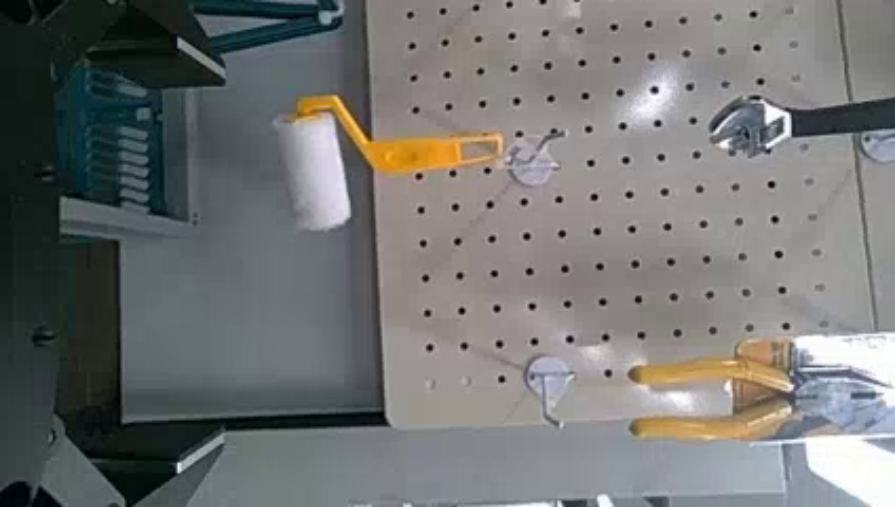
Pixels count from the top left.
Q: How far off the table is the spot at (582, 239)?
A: Its height is 0.03m.
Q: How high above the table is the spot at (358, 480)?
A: Its height is 0.00m.
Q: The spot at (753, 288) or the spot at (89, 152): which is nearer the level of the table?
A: The spot at (753, 288) is lower.
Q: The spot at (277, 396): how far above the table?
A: Its height is 0.00m.
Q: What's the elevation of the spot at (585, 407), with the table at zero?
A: It's 0.03m up.
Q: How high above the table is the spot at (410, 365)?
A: It's 0.03m up.
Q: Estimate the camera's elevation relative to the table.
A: It's 0.41m up.
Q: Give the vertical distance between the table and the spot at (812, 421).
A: Its height is 0.10m.
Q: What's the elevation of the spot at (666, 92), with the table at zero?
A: It's 0.03m up.
